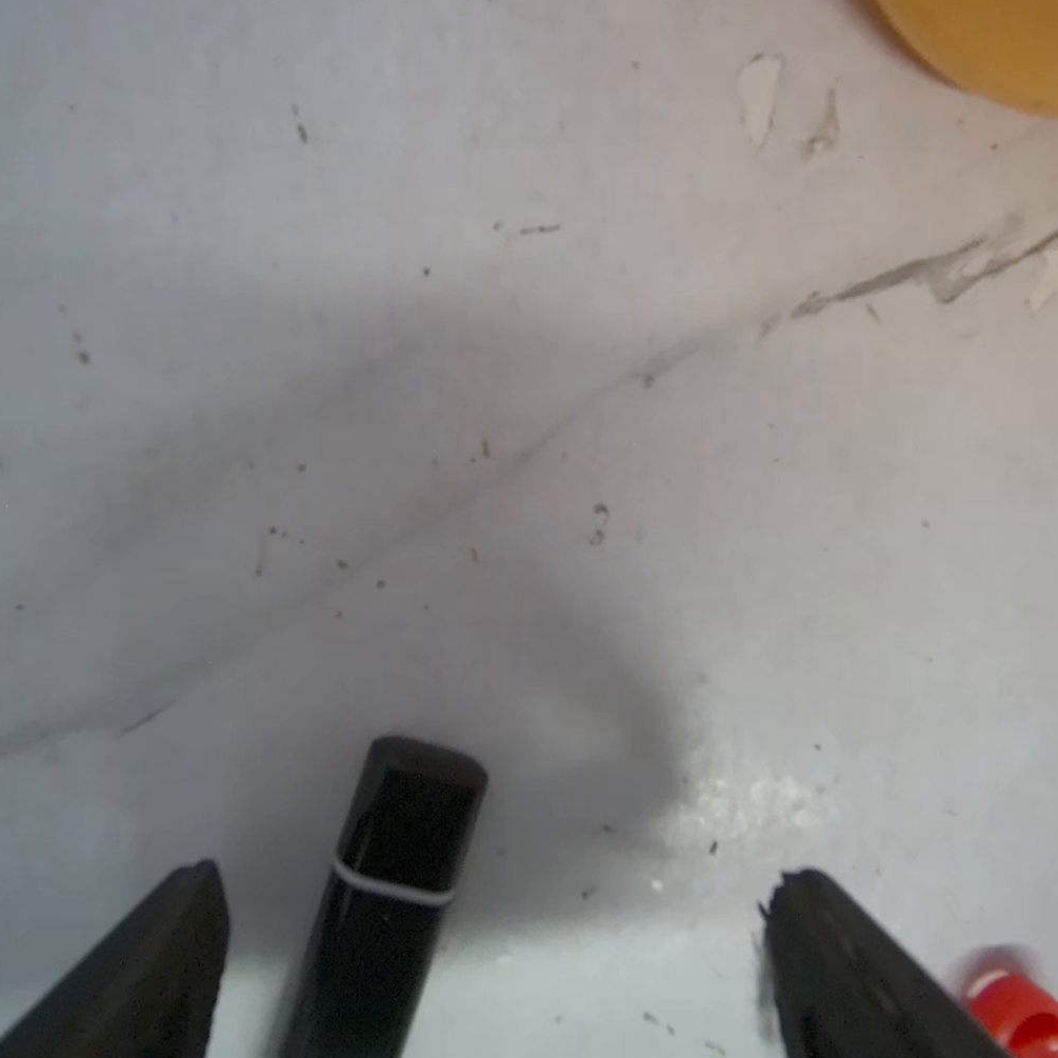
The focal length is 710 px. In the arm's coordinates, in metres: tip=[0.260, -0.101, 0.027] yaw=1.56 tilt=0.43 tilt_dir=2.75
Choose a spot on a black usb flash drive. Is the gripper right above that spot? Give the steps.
Black usb flash drive: at (377, 937)
Where the gripper would land: (497, 854)
Gap right in the picture ≈ -0.019 m
Gap up in the picture ≈ -0.005 m
Picture right, in the arm's axes = (cos(yaw), sin(yaw)) = (cos(1.56), sin(1.56)) = (0.011, 1.000)
Picture up, in the arm's axes = (-sin(yaw), cos(yaw)) = (-1.000, 0.011)
Move = gap right * picture right + gap up * picture up = -0.019 * (0.011, 1.000) + (-0.005) * (-1.000, 0.011) = (0.005, -0.019) m
New position = tip + move = (0.260, -0.101) + (0.005, -0.019) = (0.265, -0.120) m
Length of the move = sqrt(0.005^2 + (-0.019)^2) = 0.01965 m
Lined up (within 0.02 m)? 0.01965 < 0.02, so yes
